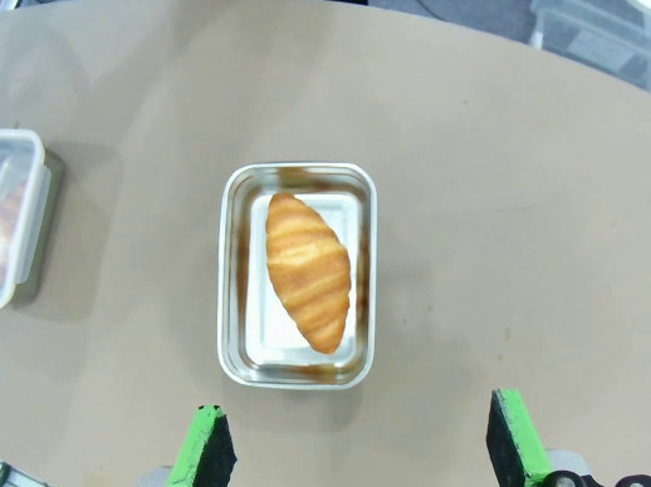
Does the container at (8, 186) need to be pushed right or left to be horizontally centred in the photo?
Right
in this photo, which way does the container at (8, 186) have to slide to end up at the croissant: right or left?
Right
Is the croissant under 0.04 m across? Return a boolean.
False
